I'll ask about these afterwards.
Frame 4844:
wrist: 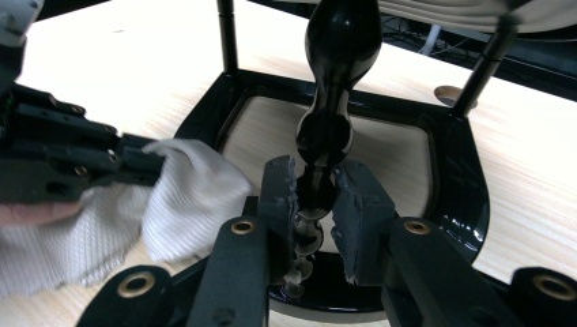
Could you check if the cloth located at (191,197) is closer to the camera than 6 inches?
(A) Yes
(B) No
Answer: B
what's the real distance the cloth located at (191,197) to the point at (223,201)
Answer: 0.9 inches.
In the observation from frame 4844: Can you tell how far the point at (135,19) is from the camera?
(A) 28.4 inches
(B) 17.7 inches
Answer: B
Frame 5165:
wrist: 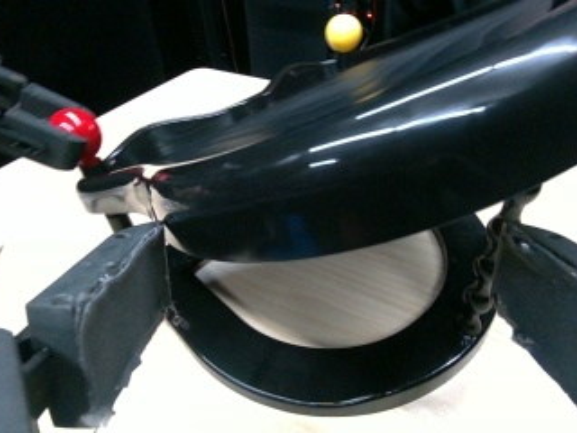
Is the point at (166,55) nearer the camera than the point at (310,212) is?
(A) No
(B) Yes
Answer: A
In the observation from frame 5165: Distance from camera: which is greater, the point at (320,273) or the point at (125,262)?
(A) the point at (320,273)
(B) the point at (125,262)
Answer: A
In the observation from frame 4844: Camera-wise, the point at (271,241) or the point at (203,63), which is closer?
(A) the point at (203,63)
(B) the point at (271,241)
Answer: B
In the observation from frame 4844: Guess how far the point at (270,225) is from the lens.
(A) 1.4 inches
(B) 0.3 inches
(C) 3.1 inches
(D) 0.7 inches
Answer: C
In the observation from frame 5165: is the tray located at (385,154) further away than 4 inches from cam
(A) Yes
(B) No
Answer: B
